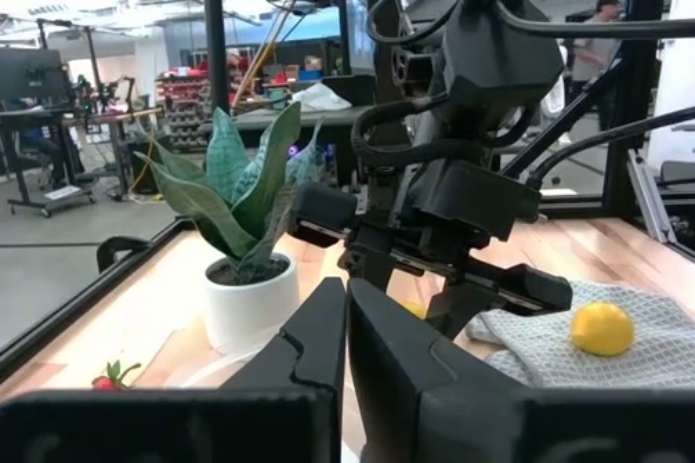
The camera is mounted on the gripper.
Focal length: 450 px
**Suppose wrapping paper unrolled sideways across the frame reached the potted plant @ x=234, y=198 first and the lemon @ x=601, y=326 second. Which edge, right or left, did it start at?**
left

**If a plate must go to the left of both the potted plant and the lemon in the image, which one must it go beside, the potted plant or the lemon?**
the potted plant

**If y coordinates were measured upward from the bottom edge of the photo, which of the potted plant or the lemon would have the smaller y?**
the lemon

